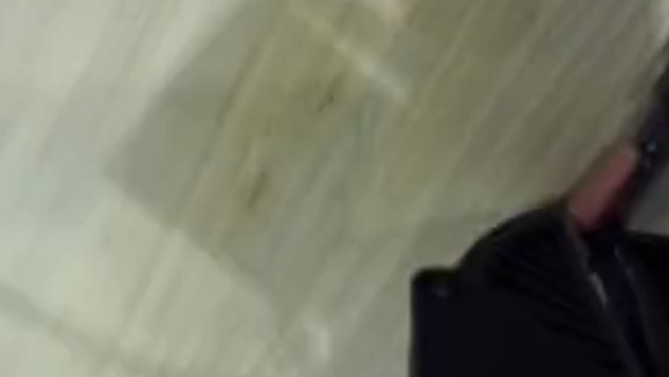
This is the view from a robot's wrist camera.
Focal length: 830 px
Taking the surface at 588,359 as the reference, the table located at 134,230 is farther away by 6.9cm.
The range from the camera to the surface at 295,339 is 21.7cm.
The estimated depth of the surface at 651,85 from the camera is 19.1cm.
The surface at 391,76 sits 19.3cm from the camera.
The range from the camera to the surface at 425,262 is 20.8cm.
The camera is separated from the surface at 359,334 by 21.6cm.
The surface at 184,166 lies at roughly 20.2cm from the camera.
